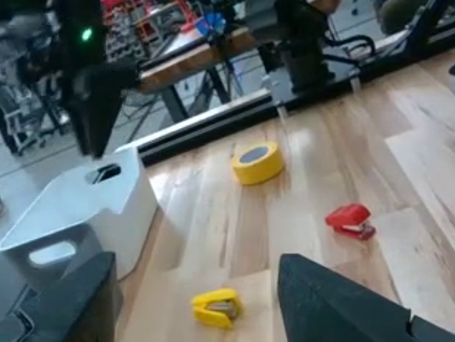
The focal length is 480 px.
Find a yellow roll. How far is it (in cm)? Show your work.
Position in the image: (255, 164)
Endpoints: (235, 175), (280, 152)
Size in the image = sqrt((280 - 235)**2 + (175 - 152)**2) = 51 px
Real size ~ 5.9 cm
Depth = focal length * real size / size in the image = 480 * 5.9 / 51 = 55.5 cm
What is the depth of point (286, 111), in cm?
72.3
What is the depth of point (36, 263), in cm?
51.4
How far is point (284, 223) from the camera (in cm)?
46.8
